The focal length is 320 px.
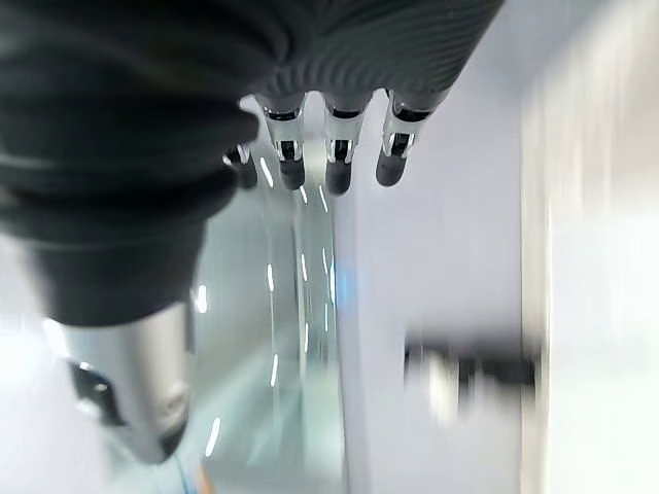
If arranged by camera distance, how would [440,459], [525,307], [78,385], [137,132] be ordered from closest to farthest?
[137,132] < [78,385] < [525,307] < [440,459]

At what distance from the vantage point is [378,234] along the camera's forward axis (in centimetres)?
60.8

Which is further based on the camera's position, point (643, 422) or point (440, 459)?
point (440, 459)

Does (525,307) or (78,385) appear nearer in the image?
(78,385)

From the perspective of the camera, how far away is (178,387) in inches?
3.67

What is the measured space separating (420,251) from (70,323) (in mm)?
571

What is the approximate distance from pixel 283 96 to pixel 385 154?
3.20 inches

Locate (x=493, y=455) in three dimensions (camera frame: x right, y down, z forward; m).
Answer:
(0.316, 0.341, 0.573)

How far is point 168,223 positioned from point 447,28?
6.8 centimetres

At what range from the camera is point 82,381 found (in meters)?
0.10

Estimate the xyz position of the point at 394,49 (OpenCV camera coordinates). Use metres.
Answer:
(0.018, -0.047, 0.072)

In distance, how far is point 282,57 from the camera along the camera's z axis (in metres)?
0.07

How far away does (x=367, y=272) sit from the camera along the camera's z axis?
62.5cm

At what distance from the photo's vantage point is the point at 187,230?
0.07m

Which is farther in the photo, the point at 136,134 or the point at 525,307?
the point at 525,307

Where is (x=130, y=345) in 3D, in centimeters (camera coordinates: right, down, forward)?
(-3.9, 1.8, 7.0)

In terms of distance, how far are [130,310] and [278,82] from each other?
2.48 inches

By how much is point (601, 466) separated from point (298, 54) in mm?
592

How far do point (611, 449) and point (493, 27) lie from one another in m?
0.63

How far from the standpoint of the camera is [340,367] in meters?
0.67

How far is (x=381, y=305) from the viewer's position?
0.62 metres

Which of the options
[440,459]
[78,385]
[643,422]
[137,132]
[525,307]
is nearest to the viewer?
[137,132]

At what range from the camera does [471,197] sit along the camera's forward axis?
1.798 ft
